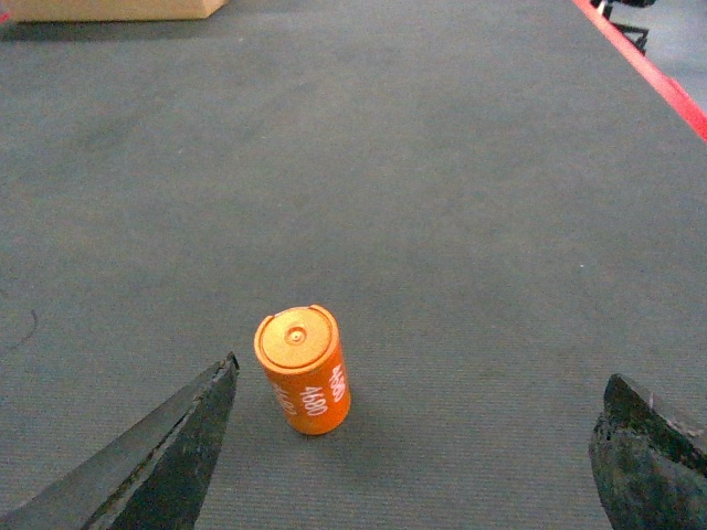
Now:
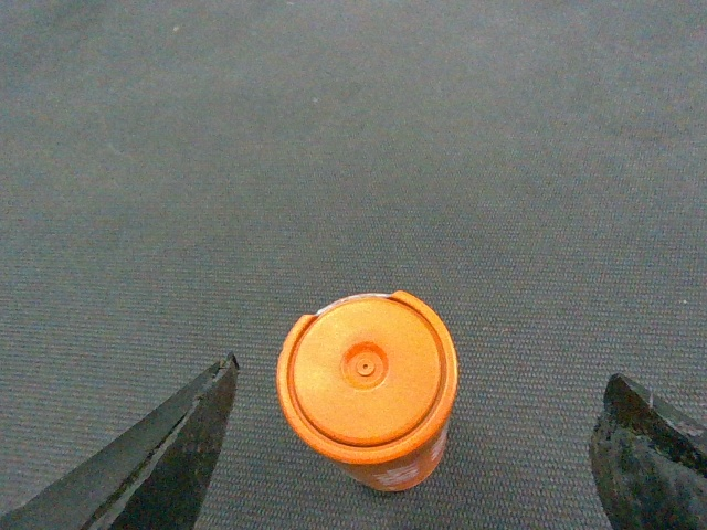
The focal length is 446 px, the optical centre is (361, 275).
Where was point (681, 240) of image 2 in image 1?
[497, 293]
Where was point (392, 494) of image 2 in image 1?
[317, 436]
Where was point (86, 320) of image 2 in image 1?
[119, 345]
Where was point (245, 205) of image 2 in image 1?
[229, 273]
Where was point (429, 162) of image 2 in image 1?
[351, 247]
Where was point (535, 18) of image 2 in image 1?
[428, 154]
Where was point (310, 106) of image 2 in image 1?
[276, 209]
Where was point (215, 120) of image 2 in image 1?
[209, 217]
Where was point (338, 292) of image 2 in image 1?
hidden
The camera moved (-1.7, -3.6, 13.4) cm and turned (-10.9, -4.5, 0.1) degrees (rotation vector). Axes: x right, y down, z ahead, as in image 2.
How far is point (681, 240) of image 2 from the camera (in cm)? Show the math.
Same point in image 1: (497, 293)
Lens distortion: small
Without the rotation = (497, 293) rotated by (10.9, 4.5, -0.1) degrees = (538, 207)
Shift in x = 538 - 681 = -143 px
Pixels from centre = 538 - 361 = 177 px
Depth = (focal length * move right - pixels from centre * move ahead) / shift = (446 * (-1.7) - 177 * 13.4) / (-143) = (-758.2 - 2371.8) / (-143) = -3130 / (-143) = 21.9 cm
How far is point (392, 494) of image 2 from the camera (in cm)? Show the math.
Same point in image 1: (317, 436)
Lens distortion: small
Without the rotation = (317, 436) rotated by (10.9, 4.5, -0.1) degrees = (354, 345)
Shift in y = 345 - 494 = -149 px
Pixels from centre = 345 - 275 = 70 px
Depth = (focal length * move down - pixels from centre * move ahead) / shift = (446 * (-3.6) - 70 * 13.4) / (-149) = (-1605.6 - 938) / (-149) = -2543.6 / (-149) = 17.1 cm
